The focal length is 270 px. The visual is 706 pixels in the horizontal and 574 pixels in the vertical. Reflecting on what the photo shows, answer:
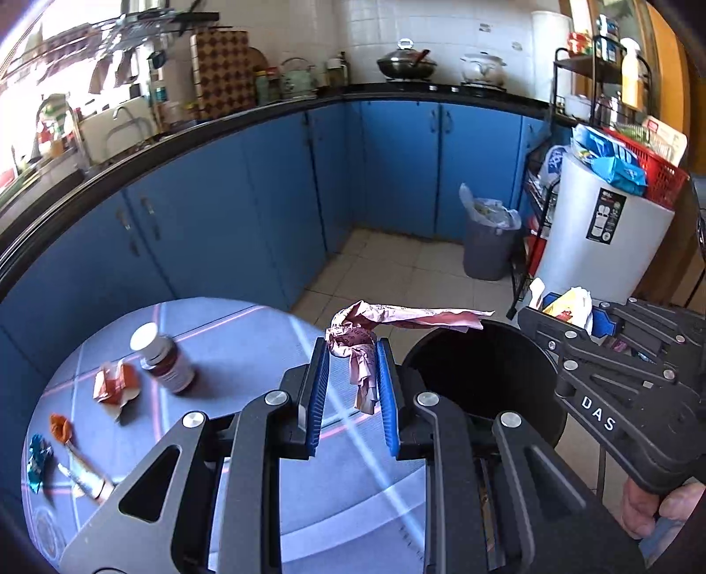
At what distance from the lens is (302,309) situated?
1123mm

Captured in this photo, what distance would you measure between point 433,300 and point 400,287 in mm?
160

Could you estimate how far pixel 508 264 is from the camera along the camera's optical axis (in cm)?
110.7

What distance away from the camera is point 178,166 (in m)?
0.477

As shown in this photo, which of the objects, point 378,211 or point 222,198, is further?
point 378,211

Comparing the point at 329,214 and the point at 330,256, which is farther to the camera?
the point at 330,256

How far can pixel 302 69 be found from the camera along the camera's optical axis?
111.5 centimetres

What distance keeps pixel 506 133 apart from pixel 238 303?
122.0 cm

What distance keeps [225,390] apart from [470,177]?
1269mm

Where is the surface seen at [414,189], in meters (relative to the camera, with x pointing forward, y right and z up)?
(1.265, 0.310, 0.469)

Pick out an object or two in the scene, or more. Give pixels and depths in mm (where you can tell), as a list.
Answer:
- grey lined bin (488, 239): 1023 mm
- black trash bin (486, 375): 390 mm
- white appliance (600, 239)
- brown pill bottle (161, 358): 185 mm
- tube (86, 477)
- crumpled pink wrapper (366, 336): 112 mm

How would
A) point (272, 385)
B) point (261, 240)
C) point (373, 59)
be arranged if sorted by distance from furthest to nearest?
point (373, 59) → point (261, 240) → point (272, 385)

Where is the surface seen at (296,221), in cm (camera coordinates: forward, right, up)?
(99.3, -20.9, 23.5)

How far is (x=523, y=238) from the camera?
3.461 feet

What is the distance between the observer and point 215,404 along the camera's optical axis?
0.204 meters

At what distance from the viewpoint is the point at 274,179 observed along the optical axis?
2.672 feet

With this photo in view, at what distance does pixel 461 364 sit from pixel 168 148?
28.12 inches

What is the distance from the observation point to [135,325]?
0.913 ft
